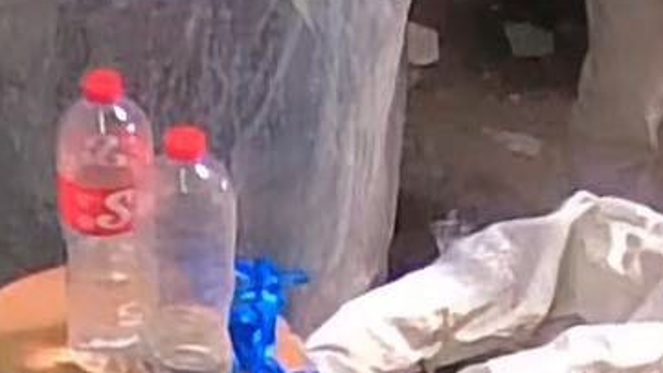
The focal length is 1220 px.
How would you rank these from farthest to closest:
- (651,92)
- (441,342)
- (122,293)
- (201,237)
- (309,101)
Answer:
(651,92), (441,342), (309,101), (122,293), (201,237)

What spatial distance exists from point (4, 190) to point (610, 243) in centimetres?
74.0

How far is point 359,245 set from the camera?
1.469 metres

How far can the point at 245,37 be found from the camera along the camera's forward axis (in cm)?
116.1

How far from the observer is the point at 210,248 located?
1.019 metres

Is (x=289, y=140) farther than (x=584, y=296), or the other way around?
(x=584, y=296)

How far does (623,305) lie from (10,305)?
28.81 inches

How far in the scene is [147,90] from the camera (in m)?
1.160

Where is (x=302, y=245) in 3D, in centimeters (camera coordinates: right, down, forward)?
(-3.3, 6.5, 136.4)

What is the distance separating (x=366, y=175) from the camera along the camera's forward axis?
1.425 meters

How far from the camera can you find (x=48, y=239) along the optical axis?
4.264 feet

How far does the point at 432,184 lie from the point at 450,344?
0.852 meters

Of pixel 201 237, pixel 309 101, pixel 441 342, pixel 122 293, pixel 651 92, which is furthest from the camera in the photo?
pixel 651 92

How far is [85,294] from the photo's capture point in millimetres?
1154

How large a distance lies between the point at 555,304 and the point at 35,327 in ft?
2.229

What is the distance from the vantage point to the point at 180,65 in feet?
3.769

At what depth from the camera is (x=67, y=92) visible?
1.158 m

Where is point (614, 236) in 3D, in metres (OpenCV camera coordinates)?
(0.353, 0.061, 1.538)

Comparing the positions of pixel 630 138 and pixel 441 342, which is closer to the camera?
pixel 441 342

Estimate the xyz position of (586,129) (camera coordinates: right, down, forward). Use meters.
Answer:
(0.381, -0.086, 1.826)

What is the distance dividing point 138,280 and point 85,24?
240mm

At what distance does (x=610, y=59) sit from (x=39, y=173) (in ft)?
3.009

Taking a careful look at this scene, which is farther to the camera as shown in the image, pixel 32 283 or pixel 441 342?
pixel 441 342
